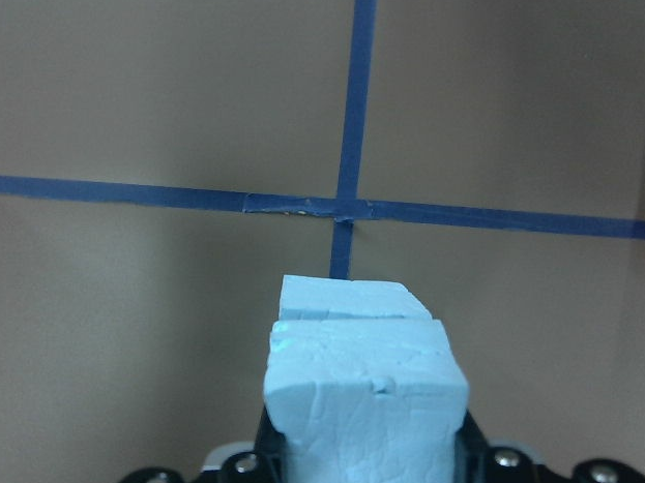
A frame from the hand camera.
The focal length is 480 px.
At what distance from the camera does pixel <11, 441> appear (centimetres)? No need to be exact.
25 cm.
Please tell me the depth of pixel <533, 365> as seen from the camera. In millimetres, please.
Around 254 mm.
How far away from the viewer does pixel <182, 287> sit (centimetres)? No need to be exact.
Maybe 24 cm.
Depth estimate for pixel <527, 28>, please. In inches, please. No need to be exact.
About 9 in from the camera.
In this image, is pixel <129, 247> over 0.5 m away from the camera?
no
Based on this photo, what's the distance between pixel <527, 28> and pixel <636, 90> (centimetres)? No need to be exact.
Around 6 cm.
